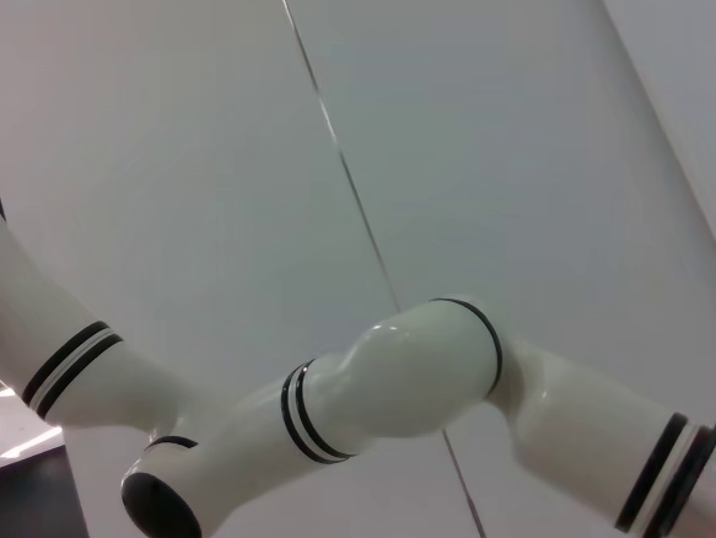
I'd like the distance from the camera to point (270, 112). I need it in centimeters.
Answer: 93.3 cm
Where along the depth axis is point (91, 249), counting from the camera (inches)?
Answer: 36.6 in
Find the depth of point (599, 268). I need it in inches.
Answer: 33.4 in
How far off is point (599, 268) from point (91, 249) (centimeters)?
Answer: 61.2 cm
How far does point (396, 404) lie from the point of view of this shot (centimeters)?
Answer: 44.9 cm
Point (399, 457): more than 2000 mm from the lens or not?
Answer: nope
